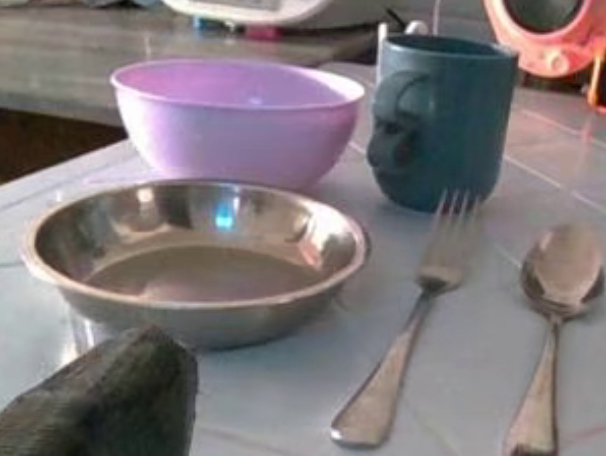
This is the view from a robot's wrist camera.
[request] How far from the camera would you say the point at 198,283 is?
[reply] The camera is 37.5 centimetres from the point at 198,283.
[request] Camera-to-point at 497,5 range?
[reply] Depth: 86.3 centimetres.
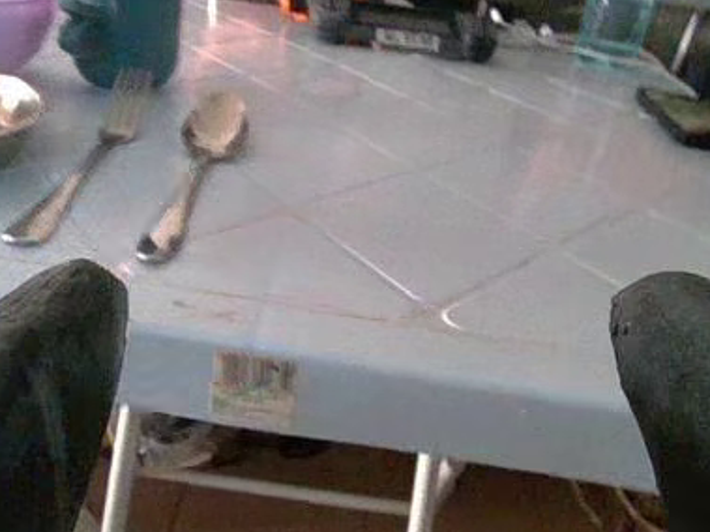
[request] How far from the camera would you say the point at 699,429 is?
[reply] The camera is 8.2 centimetres from the point at 699,429.
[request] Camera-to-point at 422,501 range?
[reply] Depth: 82.5 centimetres.
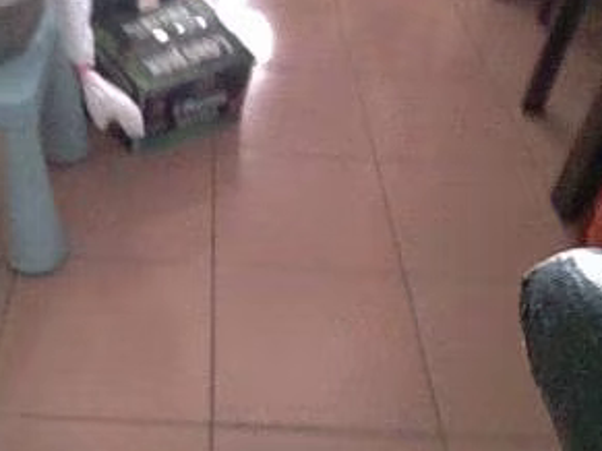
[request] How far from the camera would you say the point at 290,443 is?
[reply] The camera is 96.8 centimetres from the point at 290,443.
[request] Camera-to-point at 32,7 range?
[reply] Depth: 97.0 centimetres.
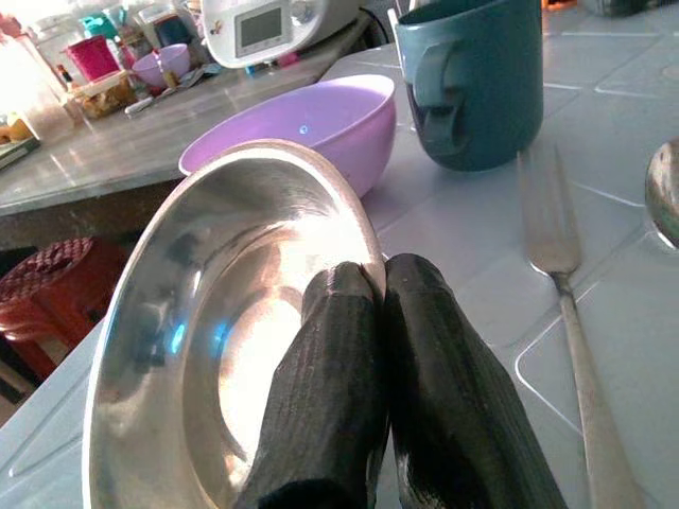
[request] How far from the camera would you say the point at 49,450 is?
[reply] The camera is 18.6 centimetres from the point at 49,450.
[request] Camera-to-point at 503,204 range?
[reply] Depth: 22.5 centimetres.
